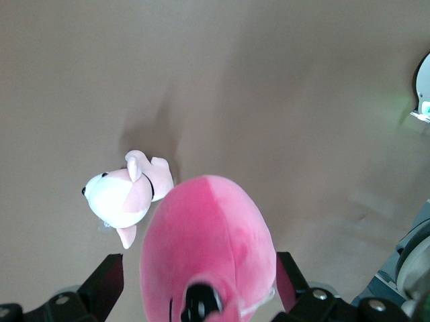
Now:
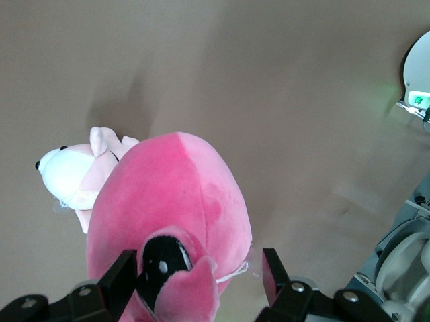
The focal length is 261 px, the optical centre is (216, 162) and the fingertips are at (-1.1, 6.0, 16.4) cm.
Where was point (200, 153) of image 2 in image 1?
[227, 199]
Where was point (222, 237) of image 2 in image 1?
[249, 274]
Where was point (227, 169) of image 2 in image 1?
[252, 206]
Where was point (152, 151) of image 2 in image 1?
[187, 199]
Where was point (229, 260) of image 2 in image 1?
[256, 292]
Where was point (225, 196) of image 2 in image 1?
[250, 237]
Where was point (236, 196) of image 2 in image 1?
[260, 234]
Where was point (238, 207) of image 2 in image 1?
[262, 244]
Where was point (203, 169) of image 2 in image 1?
[230, 215]
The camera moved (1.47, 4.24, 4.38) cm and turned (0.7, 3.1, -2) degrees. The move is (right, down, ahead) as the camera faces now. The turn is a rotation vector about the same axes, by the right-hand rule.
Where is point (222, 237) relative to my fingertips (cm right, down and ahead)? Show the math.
In image 1: (249, 274)
Lens distortion: small
Without the rotation = (249, 274) rotated by (-0.7, -3.1, 2) degrees = (231, 278)
Parallax in y = 278 - 237 = 41 px
Pixels from centre = 278 - 162 = 116 px
Depth = (focal length * move down - pixels from centre * move ahead) / parallax = (261 * 4.24 - 116 * 4.38) / 41 = (1106.64 - 508.08) / 41 = 598.56 / 41 = 14.6 cm
Right of the camera = (x - centre x) * depth / focal length = (222 - 216) * 14.6 / 261 = 0.3 cm
Down from the camera = (y - centre y) * depth / focal length = (237 - 162) * 14.6 / 261 = 4.2 cm
Offset = (right, down, depth) - fingertips = (0.3, 4.2, 14.6) - (-1.1, 6.0, 16.4) = (1.4, -1.8, -1.8) cm
If I closed now, would that point be between the fingertips? no
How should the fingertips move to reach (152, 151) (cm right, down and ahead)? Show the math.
In image 1: (187, 199)
Lens distortion: small
Without the rotation = (187, 199) rotated by (-0.7, -3.1, 2) degrees = (171, 201)
Parallax in y = 201 - 151 = 50 px
Pixels from centre = 201 - 162 = 39 px
Depth = (focal length * move down - pixels from centre * move ahead) / parallax = (261 * 4.24 - 39 * 4.38) / 50 = (1106.64 - 170.82) / 50 = 935.82 / 50 = 18.7 cm
Right of the camera = (x - centre x) * depth / focal length = (152 - 216) * 18.7 / 261 = -4.6 cm
Down from the camera = (y - centre y) * depth / focal length = (151 - 162) * 18.7 / 261 = -0.8 cm
Offset = (right, down, depth) - fingertips = (-4.6, -0.8, 18.7) - (-1.1, 6.0, 16.4) = (-3.5, -6.8, 2.3) cm
If I closed now, would that point be between the fingertips? no
